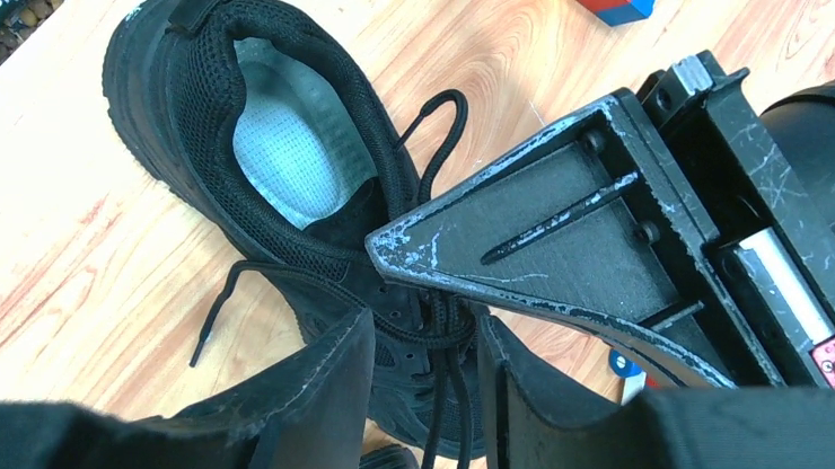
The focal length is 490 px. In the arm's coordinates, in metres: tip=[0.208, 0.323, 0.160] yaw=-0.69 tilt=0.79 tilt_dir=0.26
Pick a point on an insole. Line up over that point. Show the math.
Insole: at (302, 158)
Where the gripper would land: (304, 240)
Gap right in the picture ≈ -0.016 m
Gap up in the picture ≈ 0.049 m
Picture right, in the arm's axes = (cos(yaw), sin(yaw)) = (cos(-0.69), sin(-0.69)) = (0.771, -0.637)
Picture up, in the arm's axes = (-sin(yaw), cos(yaw)) = (0.637, 0.771)
Move = gap right * picture right + gap up * picture up = -0.016 * (0.771, -0.637) + 0.049 * (0.637, 0.771) = (0.019, 0.048) m
New position = tip + move = (0.208, 0.323) + (0.019, 0.048) = (0.227, 0.371) m
Distance to move = sqrt(0.019^2 + 0.048^2) = 0.052 m
Lined up before moving (within 0.02 m)? 0.052 >= 0.02, so no
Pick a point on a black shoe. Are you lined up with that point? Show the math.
Black shoe: at (253, 122)
Where the gripper would land: (304, 240)
Gap right in the picture ≈ -0.032 m
Gap up in the picture ≈ 0.063 m
Picture right, in the arm's axes = (cos(yaw), sin(yaw)) = (cos(-0.69), sin(-0.69)) = (0.771, -0.637)
Picture up, in the arm's axes = (-sin(yaw), cos(yaw)) = (0.637, 0.771)
Move = gap right * picture right + gap up * picture up = -0.032 * (0.771, -0.637) + 0.063 * (0.637, 0.771) = (0.015, 0.069) m
New position = tip + move = (0.208, 0.323) + (0.015, 0.069) = (0.223, 0.392) m
Distance to move = sqrt(0.015^2 + 0.069^2) = 0.071 m
Lined up (within 0.02 m)? 0.071 >= 0.02, so no
